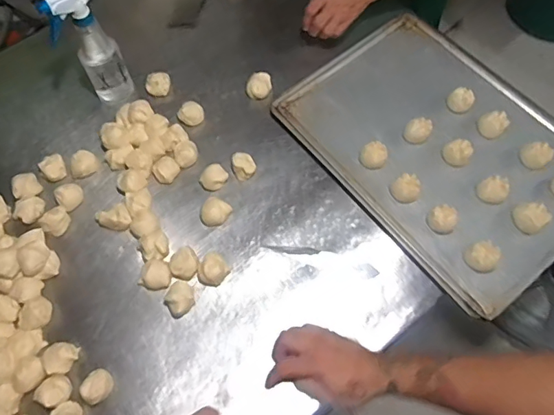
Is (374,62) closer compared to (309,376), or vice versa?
(309,376)

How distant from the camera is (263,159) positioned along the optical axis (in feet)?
2.627

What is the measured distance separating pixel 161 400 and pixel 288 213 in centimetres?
32.4

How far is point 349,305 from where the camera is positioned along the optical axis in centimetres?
71.9

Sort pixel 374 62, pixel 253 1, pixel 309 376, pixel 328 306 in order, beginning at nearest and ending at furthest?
pixel 309 376 < pixel 328 306 < pixel 374 62 < pixel 253 1

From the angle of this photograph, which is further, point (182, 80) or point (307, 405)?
point (182, 80)

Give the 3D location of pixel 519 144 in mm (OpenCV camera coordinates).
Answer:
(390, -106, 774)

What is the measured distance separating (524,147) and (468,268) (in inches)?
9.14

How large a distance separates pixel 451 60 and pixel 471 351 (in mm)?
488

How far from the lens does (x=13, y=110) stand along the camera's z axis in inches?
32.15

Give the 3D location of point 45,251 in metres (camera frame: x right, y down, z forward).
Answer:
(-0.345, 0.063, 0.680)

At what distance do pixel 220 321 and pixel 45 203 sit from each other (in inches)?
13.50

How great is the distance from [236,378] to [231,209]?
0.793 feet

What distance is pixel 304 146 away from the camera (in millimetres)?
776

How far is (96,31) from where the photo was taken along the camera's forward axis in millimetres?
692

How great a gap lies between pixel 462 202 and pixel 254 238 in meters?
0.326

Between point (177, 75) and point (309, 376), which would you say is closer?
point (309, 376)

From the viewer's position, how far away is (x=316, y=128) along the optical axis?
0.780 meters

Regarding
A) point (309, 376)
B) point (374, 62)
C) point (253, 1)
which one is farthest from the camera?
point (253, 1)

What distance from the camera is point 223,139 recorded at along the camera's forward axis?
0.814 meters

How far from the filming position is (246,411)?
2.161ft

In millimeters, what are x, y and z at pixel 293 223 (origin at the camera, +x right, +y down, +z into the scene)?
(24, 23, 754)

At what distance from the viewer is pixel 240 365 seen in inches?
26.89
